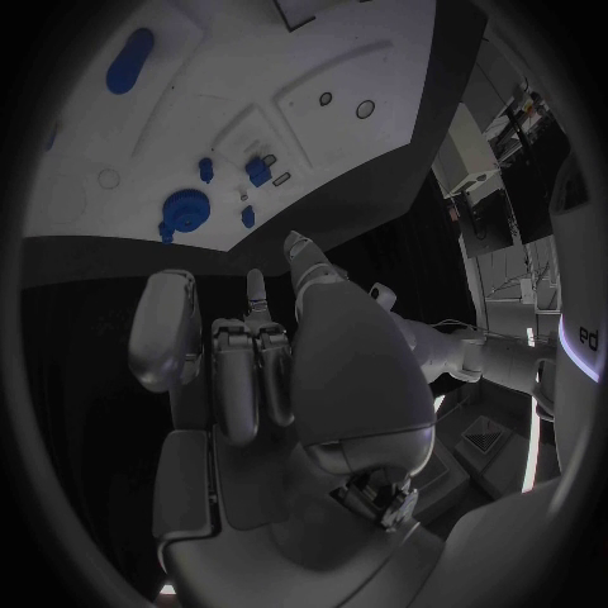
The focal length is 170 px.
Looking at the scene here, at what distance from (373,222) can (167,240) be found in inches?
22.71

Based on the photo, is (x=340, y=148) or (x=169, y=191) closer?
(x=169, y=191)

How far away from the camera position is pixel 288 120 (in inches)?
4.94

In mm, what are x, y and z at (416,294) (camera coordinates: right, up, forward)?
(899, 55, 1140)

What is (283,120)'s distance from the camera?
13.0 centimetres

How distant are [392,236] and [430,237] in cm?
32.6

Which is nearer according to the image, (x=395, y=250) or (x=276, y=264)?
(x=276, y=264)

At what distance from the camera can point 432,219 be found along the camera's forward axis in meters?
1.083

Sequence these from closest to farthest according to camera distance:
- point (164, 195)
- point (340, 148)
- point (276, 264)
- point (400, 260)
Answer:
1. point (164, 195)
2. point (340, 148)
3. point (276, 264)
4. point (400, 260)

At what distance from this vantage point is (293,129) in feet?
0.448

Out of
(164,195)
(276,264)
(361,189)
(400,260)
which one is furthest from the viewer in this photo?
(400,260)

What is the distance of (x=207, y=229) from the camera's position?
0.807 feet

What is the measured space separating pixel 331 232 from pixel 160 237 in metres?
0.445

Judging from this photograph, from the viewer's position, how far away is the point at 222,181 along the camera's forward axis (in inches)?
6.83

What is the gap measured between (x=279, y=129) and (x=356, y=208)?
1.003ft

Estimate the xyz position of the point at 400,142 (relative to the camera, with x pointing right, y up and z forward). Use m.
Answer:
(0.156, 0.199, 0.191)

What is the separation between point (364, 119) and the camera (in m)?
0.141

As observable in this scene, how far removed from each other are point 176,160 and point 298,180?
16.2 cm

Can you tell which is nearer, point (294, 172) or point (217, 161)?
point (217, 161)

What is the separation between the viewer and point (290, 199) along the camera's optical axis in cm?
27.0

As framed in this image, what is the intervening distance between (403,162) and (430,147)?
6.0cm

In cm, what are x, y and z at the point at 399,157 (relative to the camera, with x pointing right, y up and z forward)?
(17.7, 20.7, 23.0)

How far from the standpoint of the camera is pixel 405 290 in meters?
1.166
